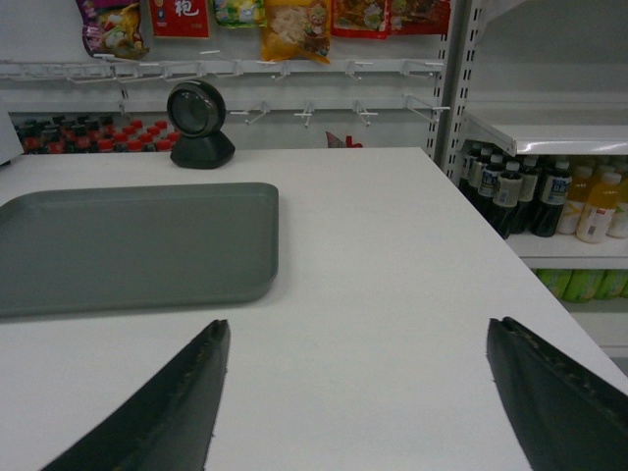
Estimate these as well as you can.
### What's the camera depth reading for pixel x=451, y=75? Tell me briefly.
Roughly 1113mm from the viewpoint.

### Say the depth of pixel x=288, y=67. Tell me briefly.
Around 1050mm.

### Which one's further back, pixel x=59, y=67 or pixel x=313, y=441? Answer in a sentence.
It's pixel x=59, y=67.

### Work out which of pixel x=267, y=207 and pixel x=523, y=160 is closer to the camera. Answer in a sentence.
Pixel x=267, y=207 sits closer.

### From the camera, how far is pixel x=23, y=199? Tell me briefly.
Roughly 520mm.

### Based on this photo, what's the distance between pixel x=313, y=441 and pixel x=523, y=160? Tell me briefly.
About 1015mm.

